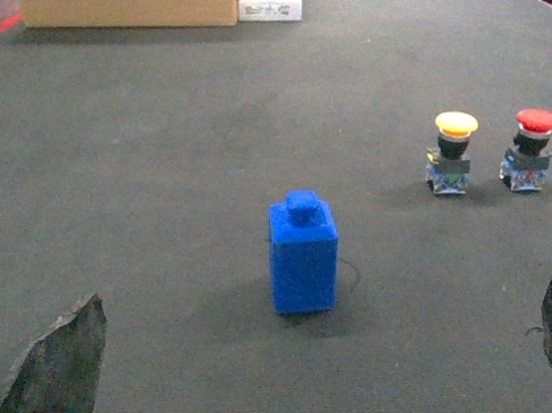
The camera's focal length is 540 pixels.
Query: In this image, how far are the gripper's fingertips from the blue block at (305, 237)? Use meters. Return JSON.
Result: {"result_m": 0.270}
